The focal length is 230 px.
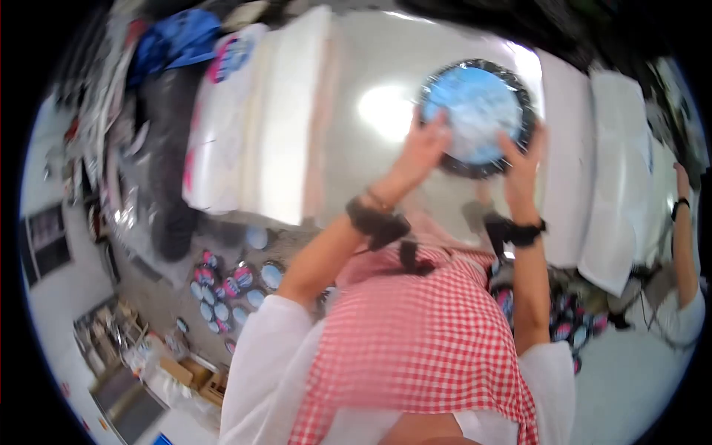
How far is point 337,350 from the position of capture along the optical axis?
0.184m

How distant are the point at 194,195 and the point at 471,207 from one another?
59.0 centimetres

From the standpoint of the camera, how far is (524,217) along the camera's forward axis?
10.82 inches

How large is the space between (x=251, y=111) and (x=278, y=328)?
0.423 m

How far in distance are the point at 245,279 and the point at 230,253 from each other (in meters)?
0.663

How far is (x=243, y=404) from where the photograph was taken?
12.8 centimetres

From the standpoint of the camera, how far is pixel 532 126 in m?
0.234

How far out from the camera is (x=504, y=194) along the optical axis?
11.83 inches

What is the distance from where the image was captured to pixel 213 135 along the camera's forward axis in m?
0.364

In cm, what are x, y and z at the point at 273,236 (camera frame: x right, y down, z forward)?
(-51.4, 5.7, 118.1)

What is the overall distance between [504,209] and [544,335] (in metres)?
0.215

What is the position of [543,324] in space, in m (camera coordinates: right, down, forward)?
(0.272, 0.151, 0.248)

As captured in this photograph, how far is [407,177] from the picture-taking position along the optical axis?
29.6cm

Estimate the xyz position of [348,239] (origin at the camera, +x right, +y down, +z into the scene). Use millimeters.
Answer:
(-25, 20, 318)

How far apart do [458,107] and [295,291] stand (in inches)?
14.11

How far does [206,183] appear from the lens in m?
0.386

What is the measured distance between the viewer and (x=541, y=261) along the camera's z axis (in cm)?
26.8

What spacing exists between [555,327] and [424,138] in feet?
5.095
